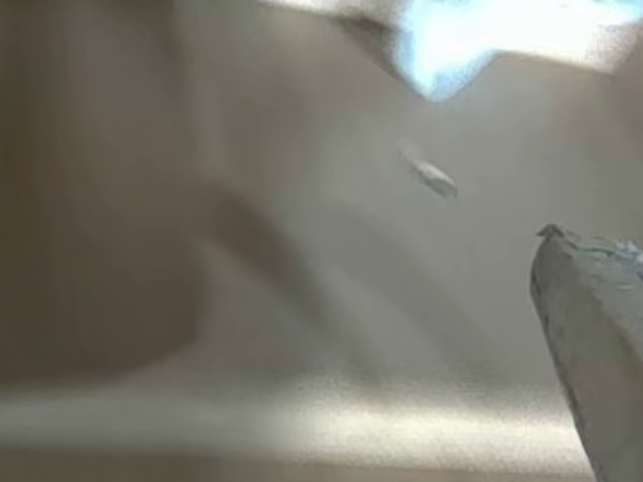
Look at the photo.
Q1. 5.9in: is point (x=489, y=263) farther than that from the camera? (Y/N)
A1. Y

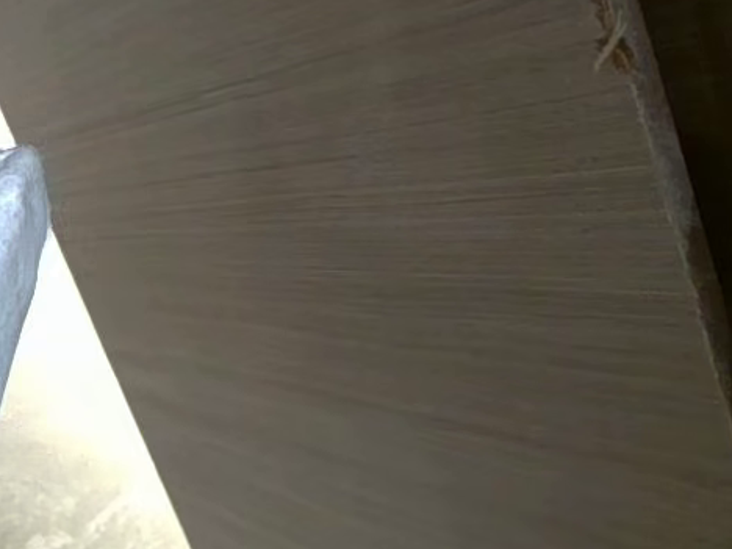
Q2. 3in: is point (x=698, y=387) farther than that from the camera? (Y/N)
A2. Y

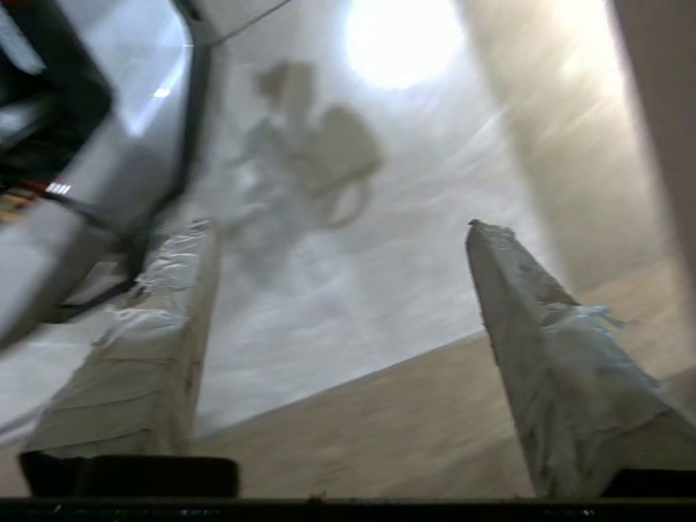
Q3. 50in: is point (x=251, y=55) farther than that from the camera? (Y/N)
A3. N

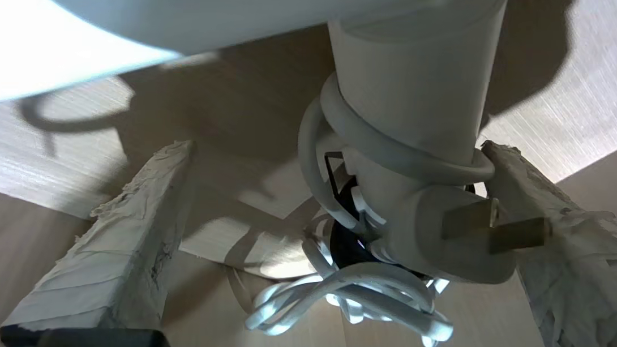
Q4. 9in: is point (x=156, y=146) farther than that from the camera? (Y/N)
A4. N

